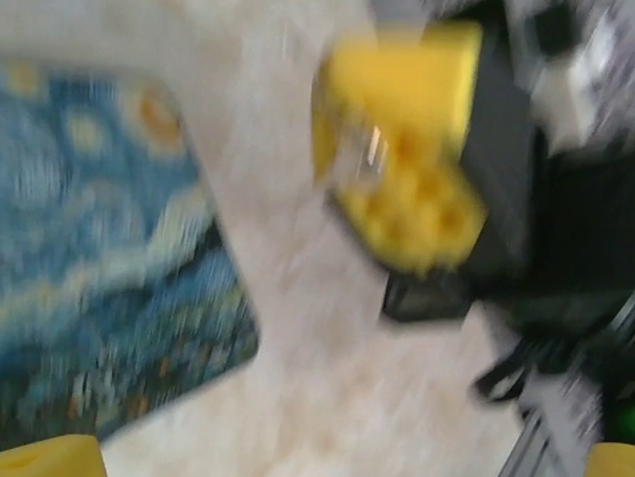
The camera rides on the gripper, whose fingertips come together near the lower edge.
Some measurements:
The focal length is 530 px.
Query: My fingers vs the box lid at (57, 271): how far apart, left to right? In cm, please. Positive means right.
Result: -9.3
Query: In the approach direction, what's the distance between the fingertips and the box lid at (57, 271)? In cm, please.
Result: 8.2
